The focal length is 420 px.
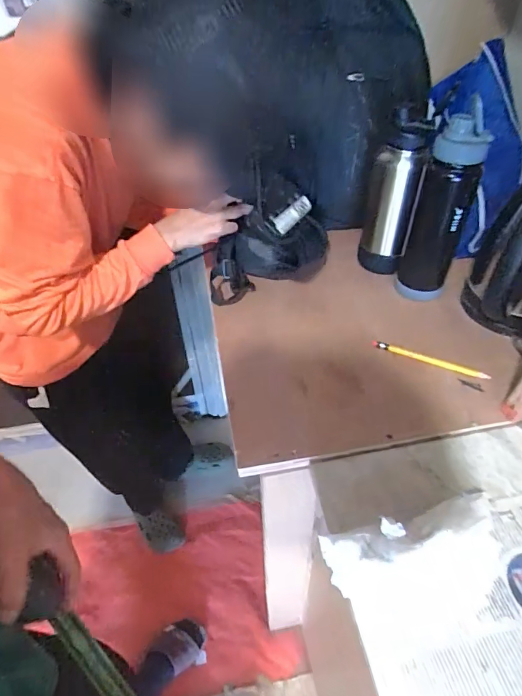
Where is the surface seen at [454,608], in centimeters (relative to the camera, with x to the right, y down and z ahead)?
(17.7, 23.9, 38.5)

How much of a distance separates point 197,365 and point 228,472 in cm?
38.6

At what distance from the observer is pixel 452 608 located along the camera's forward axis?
38.5cm

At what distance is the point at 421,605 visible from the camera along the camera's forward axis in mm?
388

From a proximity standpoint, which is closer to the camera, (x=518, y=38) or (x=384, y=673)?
(x=384, y=673)

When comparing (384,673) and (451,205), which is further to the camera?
(451,205)

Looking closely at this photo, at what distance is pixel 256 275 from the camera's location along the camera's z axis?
741 mm

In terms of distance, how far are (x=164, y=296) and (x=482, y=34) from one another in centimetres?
101.5

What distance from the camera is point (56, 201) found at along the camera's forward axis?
1.596ft

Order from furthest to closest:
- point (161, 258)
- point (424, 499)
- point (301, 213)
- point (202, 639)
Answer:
point (202, 639) > point (161, 258) > point (301, 213) > point (424, 499)

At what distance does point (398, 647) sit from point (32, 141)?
61.3cm

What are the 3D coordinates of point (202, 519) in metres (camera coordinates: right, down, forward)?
(-0.188, 0.554, 1.349)

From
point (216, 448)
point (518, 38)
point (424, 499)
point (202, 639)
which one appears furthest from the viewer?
point (216, 448)

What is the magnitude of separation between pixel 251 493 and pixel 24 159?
1.183 m

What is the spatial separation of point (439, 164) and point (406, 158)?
0.068m

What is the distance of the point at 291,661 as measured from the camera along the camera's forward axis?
106.2 cm

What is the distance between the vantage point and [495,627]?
0.375 meters

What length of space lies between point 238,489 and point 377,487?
0.987 metres

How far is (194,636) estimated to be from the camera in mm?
1089

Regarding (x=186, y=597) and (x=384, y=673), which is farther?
(x=186, y=597)

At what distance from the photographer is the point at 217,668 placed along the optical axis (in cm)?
104.2

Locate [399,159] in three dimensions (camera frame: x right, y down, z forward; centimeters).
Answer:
(20.3, -27.6, 61.3)

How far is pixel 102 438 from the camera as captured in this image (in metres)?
1.351
